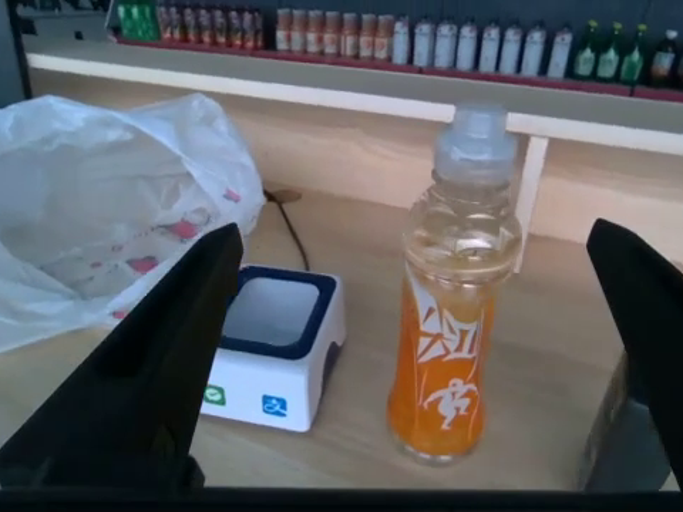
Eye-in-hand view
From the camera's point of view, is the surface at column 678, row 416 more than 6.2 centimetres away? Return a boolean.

True

